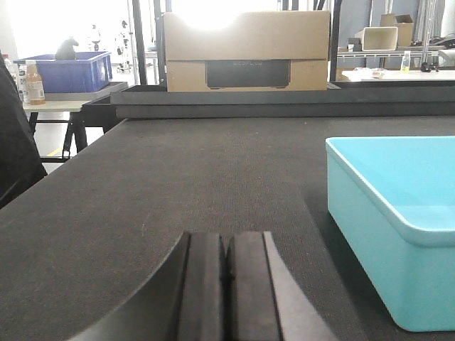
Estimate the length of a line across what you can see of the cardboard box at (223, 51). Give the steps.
Physical size ~ 50.7 cm
Edges: (166, 52), (328, 50)
Apparent size = sqrt((328 - 166)**2 + (52 - 50)**2) = 162 px
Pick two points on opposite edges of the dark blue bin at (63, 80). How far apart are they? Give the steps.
Physical size ~ 16.6 cm
Edges: (63, 58), (64, 93)
Apparent size = sqrt((64 - 63)**2 + (93 - 58)**2) = 35 px
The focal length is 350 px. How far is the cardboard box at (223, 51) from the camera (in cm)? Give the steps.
Distance from the camera = focal length * physical size / apparent size = 350 * 50.7 / 162 = 109.5 cm
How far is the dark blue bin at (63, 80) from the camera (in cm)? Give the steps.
Distance from the camera = focal length * physical size / apparent size = 350 * 16.6 / 35 = 166.0 cm
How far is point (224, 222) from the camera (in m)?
0.463
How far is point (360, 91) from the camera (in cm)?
102.9
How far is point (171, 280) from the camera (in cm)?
8.3
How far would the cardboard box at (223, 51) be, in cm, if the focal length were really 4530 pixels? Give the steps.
Distance from the camera = focal length * physical size / apparent size = 4530 * 50.7 / 162 = 1417.7 cm
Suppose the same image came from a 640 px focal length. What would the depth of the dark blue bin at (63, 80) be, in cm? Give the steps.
Distance from the camera = focal length * physical size / apparent size = 640 * 16.6 / 35 = 303.5 cm
